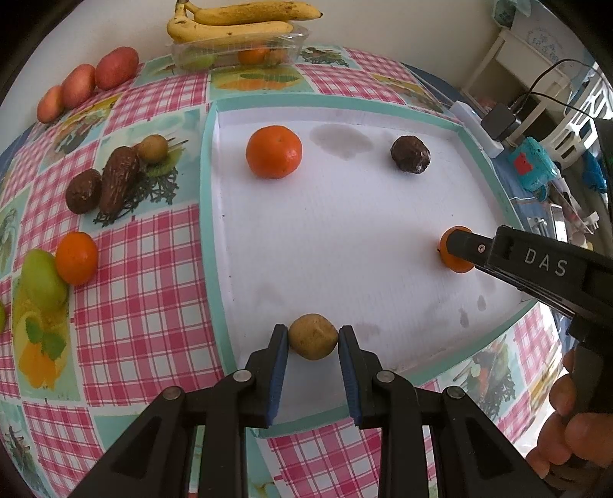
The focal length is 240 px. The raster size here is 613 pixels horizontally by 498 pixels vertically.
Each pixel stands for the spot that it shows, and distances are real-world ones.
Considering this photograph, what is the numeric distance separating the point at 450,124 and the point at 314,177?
21.2cm

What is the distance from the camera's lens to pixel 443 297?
0.161 meters

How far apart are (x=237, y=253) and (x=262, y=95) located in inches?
5.41

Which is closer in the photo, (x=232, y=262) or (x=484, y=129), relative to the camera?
(x=232, y=262)

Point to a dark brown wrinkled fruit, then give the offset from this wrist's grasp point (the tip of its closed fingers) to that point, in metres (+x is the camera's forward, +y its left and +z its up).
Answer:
[411, 154], offset (0.038, -0.085, 0.131)

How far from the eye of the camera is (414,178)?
0.195 m

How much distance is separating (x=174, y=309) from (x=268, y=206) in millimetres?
91

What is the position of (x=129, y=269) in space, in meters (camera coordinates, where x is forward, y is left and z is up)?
(0.123, 0.121, 0.000)

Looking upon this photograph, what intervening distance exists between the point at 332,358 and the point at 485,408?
161 mm

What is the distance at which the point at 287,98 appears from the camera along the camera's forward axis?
0.541 ft

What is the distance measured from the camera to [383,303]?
14.9 centimetres

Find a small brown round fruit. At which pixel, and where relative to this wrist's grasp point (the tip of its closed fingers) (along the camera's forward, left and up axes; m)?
(312,336), offset (-0.015, -0.001, 0.001)

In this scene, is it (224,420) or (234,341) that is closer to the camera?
(224,420)

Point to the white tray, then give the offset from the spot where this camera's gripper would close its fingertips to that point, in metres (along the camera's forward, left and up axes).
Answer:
(345, 214), offset (0.034, -0.025, 0.074)

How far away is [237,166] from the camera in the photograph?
0.159 meters

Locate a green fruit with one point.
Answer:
[40,284]

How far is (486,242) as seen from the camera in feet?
0.359

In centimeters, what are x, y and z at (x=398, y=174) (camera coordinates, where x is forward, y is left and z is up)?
(19.1, -8.0, 8.6)

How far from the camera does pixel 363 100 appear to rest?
0.180 m

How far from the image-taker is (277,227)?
5.92 inches
